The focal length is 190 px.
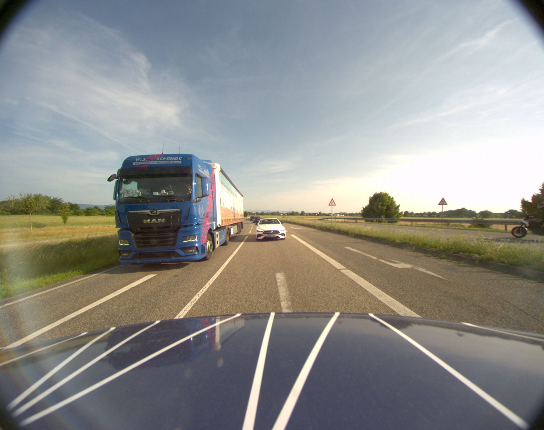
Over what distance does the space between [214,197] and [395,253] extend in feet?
26.0

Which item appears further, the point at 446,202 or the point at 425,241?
the point at 446,202

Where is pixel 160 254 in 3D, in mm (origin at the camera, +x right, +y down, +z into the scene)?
(-3284, 1100, 5553)

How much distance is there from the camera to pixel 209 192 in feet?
25.3

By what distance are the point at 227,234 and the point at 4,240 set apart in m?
23.0

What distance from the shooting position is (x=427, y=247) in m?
7.36

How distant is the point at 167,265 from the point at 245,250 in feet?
13.9

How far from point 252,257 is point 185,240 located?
2.94m

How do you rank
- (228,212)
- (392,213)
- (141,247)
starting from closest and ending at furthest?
1. (141,247)
2. (228,212)
3. (392,213)

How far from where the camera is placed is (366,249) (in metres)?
8.76

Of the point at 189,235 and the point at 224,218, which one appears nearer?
the point at 189,235

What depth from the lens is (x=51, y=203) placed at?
70.5 feet

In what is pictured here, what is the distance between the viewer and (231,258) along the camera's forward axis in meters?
7.76

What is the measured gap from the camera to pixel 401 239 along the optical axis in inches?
352

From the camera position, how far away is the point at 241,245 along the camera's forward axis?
36.8ft

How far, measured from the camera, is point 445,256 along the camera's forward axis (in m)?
6.36

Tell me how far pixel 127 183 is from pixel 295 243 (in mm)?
8334

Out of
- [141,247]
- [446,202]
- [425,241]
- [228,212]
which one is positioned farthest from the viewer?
[446,202]

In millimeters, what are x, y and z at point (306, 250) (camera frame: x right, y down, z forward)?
(1584, 1573, 8962)

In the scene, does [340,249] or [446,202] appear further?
[446,202]

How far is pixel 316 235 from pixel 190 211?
36.9 feet

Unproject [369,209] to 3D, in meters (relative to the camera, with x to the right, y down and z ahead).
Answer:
(16.64, -1.35, 33.13)

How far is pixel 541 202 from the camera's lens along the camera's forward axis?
55.9 feet
